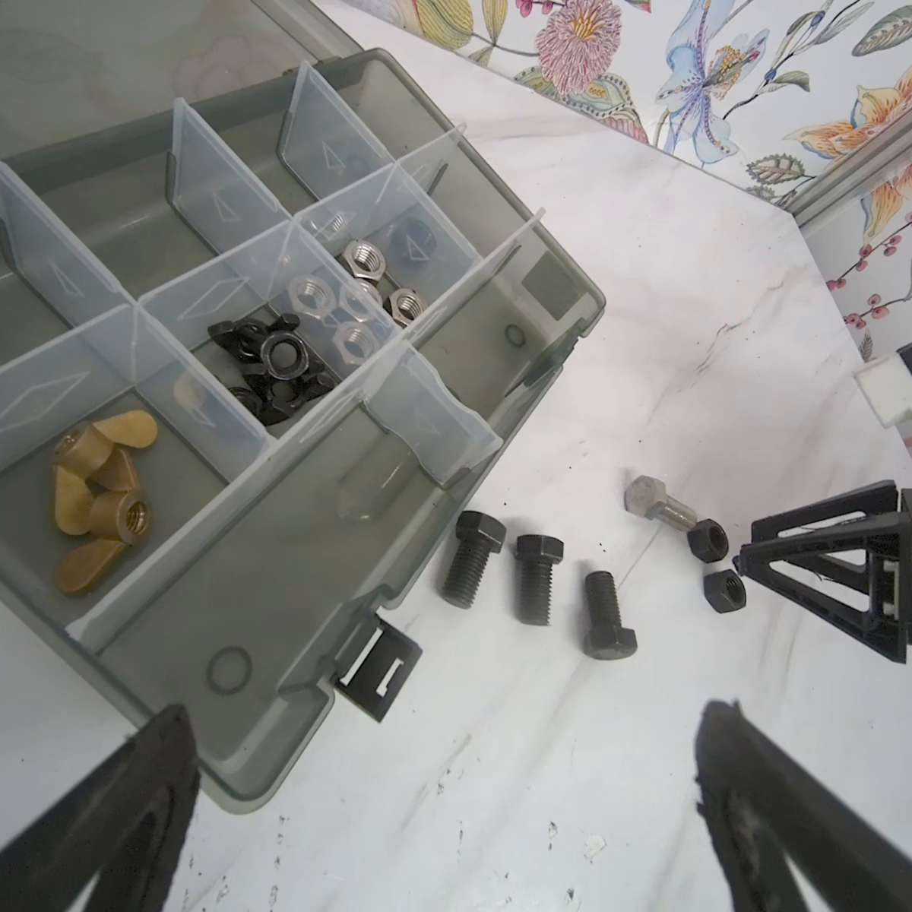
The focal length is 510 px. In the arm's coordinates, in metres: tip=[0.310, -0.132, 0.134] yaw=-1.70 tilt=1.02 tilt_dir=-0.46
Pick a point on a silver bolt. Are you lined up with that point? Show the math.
Silver bolt: at (646, 498)
Spot straight below the gripper: (324, 733)
Gap right in the image ≈ 0.202 m
Gap up in the image ≈ 0.117 m
Image right, in the arm's axes = (cos(yaw), sin(yaw)) = (cos(-1.70), sin(-1.70)) = (-0.129, -0.992)
Image up, in the arm's axes = (-sin(yaw), cos(yaw)) = (0.992, -0.129)
Move = gap right × image right + gap up × image up = 0.202 × (-0.129, -0.992) + 0.117 × (0.992, -0.129) = (0.090, -0.215) m
New position = tip + move = (0.310, -0.132) + (0.090, -0.215) = (0.400, -0.347) m
Length of the move = √(0.090² + (-0.215)²) = 0.233 m
Lined up (within 0.02 m)? 0.233 ≥ 0.02, so no
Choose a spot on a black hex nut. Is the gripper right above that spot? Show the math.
Black hex nut: at (722, 584)
Spot straight below the gripper: (324, 733)
Gap right in the image ≈ 0.263 m
Gap up in the image ≈ 0.073 m
Image right, in the arm's axes = (cos(yaw), sin(yaw)) = (cos(-1.70), sin(-1.70)) = (-0.129, -0.992)
Image up, in the arm's axes = (-sin(yaw), cos(yaw)) = (0.992, -0.129)
Move = gap right × image right + gap up × image up = 0.263 × (-0.129, -0.992) + 0.073 × (0.992, -0.129) = (0.038, -0.270) m
New position = tip + move = (0.310, -0.132) + (0.038, -0.270) = (0.348, -0.402) m
Length of the move = √(0.038² + (-0.270)²) = 0.273 m
Lined up (within 0.02 m)? 0.273 ≥ 0.02, so no
